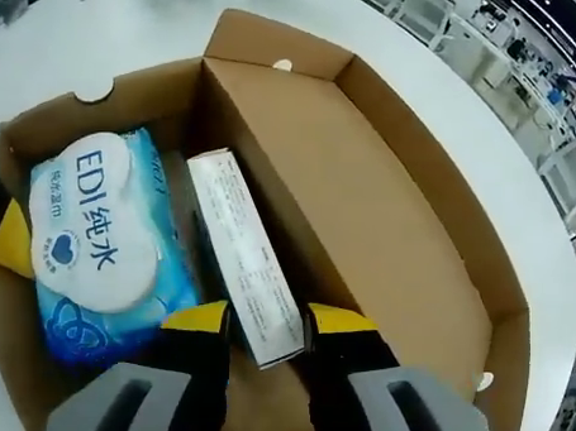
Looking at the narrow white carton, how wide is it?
2.7 cm
